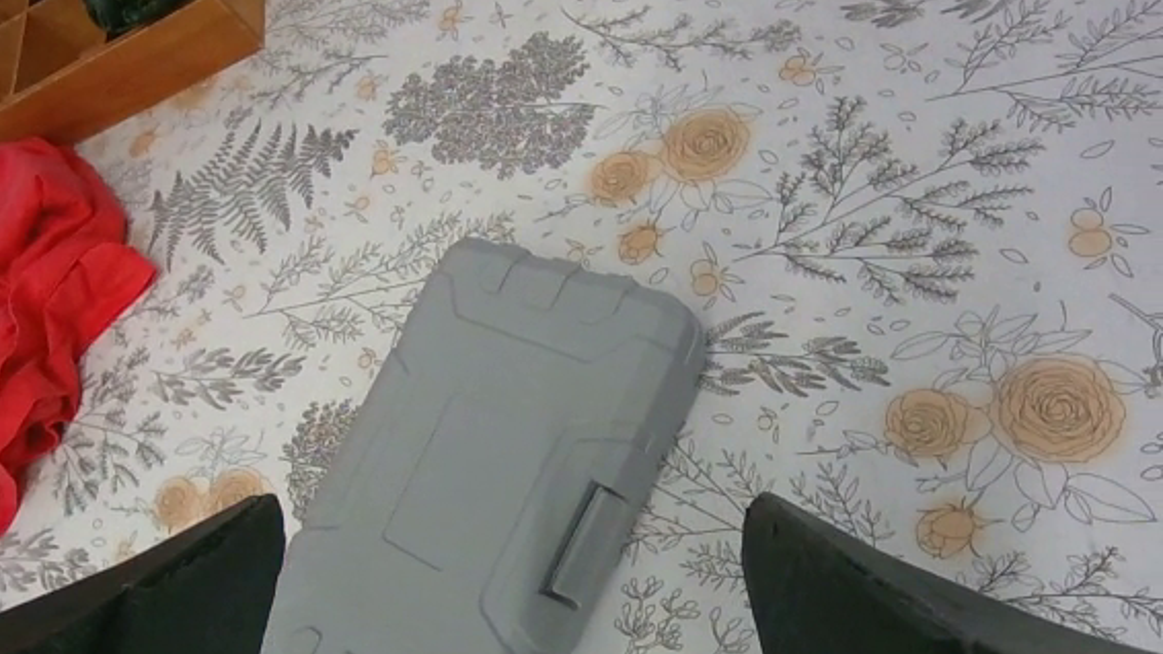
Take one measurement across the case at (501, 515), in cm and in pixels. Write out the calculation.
Actual span ≈ 11.8 cm
Opposite edges: (346, 440), (610, 569)
Apparent span = √((610 - 346)² + (569 - 440)²) = 294 px
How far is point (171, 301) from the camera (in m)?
0.48
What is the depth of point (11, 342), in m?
0.47
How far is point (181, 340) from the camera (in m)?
0.46
